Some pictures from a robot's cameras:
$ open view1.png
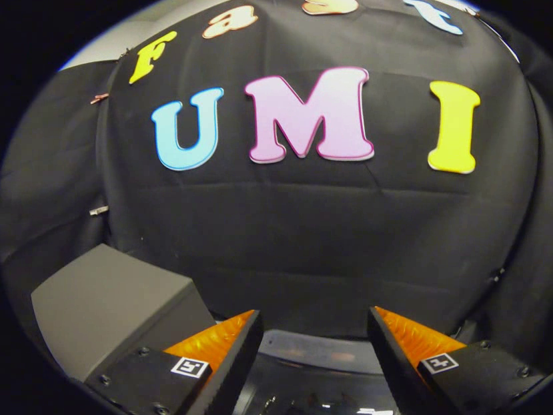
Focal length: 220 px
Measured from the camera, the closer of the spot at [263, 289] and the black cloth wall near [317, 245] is the black cloth wall near [317, 245].
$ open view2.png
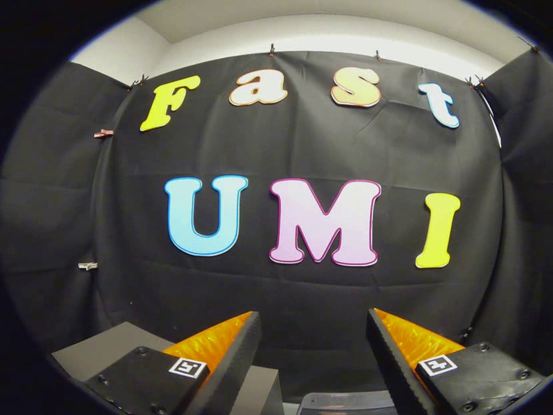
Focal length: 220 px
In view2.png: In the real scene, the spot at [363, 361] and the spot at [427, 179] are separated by 80.3 cm, point to point.
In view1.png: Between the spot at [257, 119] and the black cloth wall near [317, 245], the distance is 43.9 cm.
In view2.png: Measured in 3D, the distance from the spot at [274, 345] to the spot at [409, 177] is 82.4 cm.
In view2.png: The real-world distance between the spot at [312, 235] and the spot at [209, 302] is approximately 45.9 cm.
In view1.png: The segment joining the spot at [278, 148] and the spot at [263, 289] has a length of 53.6 cm.
